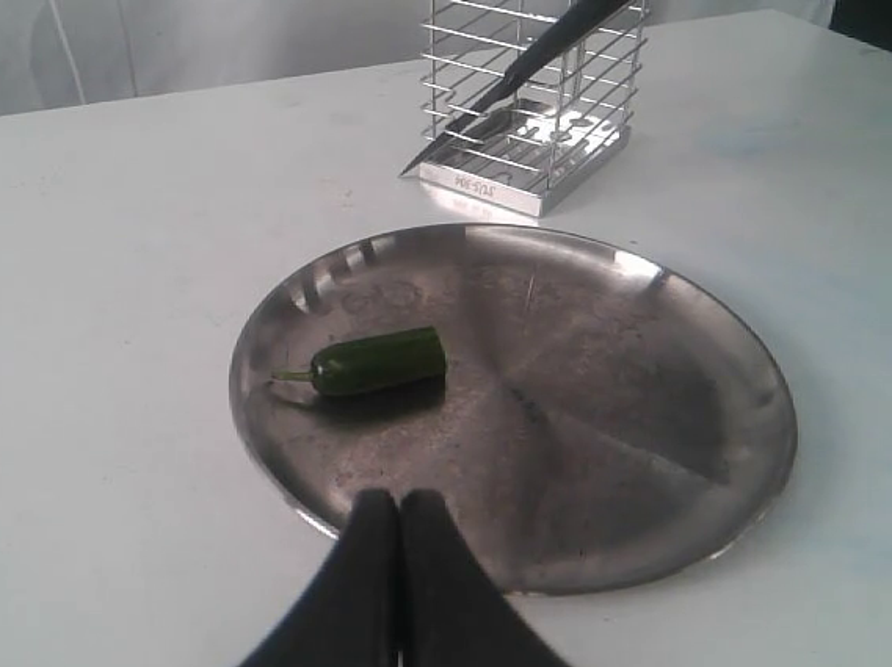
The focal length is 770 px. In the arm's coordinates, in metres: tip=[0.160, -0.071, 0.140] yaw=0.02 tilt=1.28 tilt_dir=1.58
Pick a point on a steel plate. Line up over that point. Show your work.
Steel plate: pixel (607, 434)
Going straight down, the gripper lands: below the picture
Gap right in the picture ≈ 0.103 m
Gap up in the picture ≈ 0.176 m
Picture right, in the arm's axes = (cos(yaw), sin(yaw)) = (cos(0.02), sin(0.02)) = (1.000, 0.020)
Picture up, in the arm's axes = (-sin(yaw), cos(yaw)) = (-0.020, 1.000)
Move = gap right · picture right + gap up · picture up = 0.103 · (1.000, 0.020) + 0.176 · (-0.020, 1.000) = (0.099, 0.178) m
Target = tip + move = (0.160, -0.071) + (0.099, 0.178) = (0.259, 0.107) m
Distance to move = √(0.099² + 0.178²) = 0.204 m
Lined up before the move (within 0.02 m)? 0.204 ≥ 0.02, so no
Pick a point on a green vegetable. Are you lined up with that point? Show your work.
Green vegetable: pixel (384, 360)
Going straight down, the gripper lands: below the picture
Gap right in the picture ≈ 0.002 m
Gap up in the picture ≈ 0.204 m
Picture right, in the arm's axes = (cos(yaw), sin(yaw)) = (cos(0.02), sin(0.02)) = (1.000, 0.020)
Picture up, in the arm's axes = (-sin(yaw), cos(yaw)) = (-0.020, 1.000)
Move = gap right · picture right + gap up · picture up = 0.002 · (1.000, 0.020) + 0.204 · (-0.020, 1.000) = (-0.002, 0.204) m
Target = tip + move = (0.160, -0.071) + (-0.002, 0.204) = (0.158, 0.133) m
Distance to move = √((-0.002)² + 0.204²) = 0.204 m
Lined up (within 0.02 m)? 0.204 ≥ 0.02, so no
